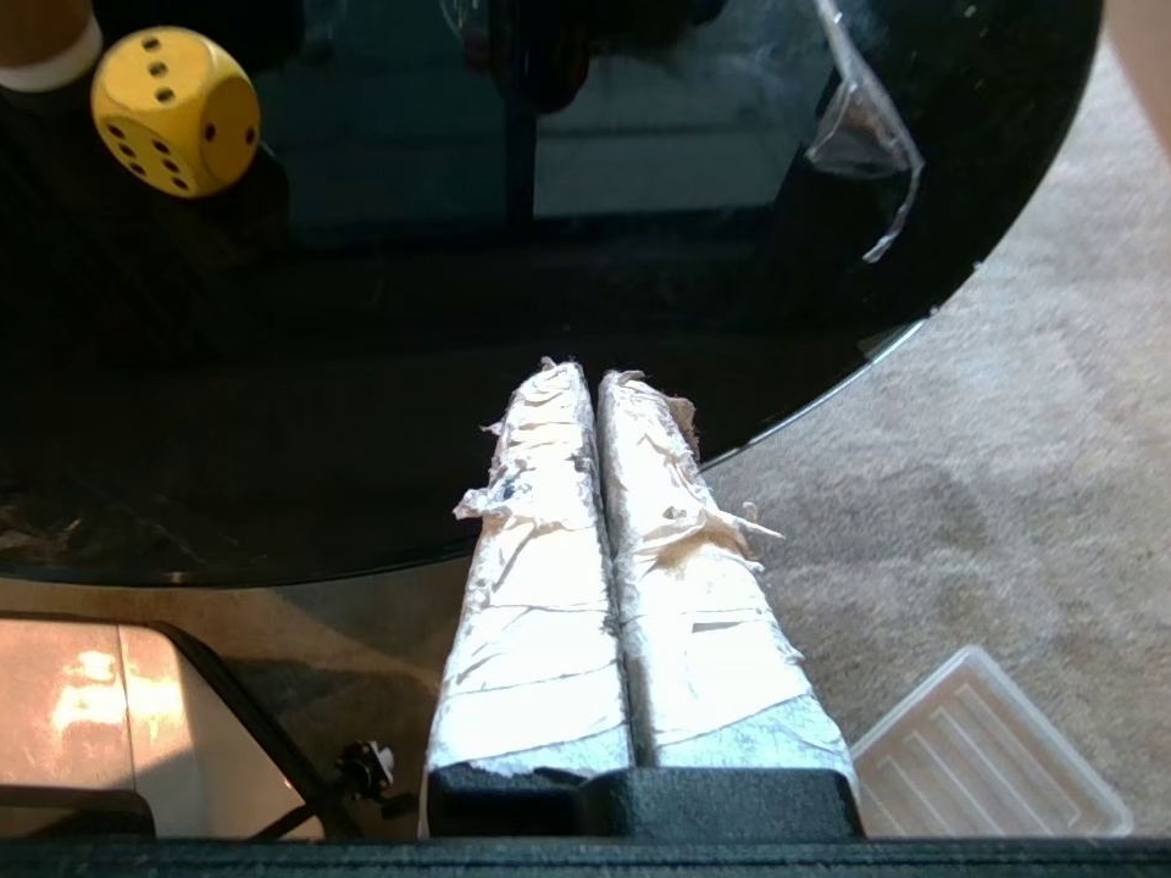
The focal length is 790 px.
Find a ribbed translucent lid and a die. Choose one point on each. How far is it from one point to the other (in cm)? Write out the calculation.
Ribbed translucent lid: pixel (986, 749), depth ≈ 66.4 cm
Die: pixel (175, 111), depth ≈ 30.9 cm
Offset in the image plane ≈ 66.0 cm
Depth offset = 66.4 - 30.9 = 35.5 cm
Straight-line distance = sqrt(offset in the image plane^2 + depth offset^2) = sqrt(66.0^2 + 35.5^2) = 74.9 cm
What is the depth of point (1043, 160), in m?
0.37
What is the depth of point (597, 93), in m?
0.38
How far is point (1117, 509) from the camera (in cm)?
74.1
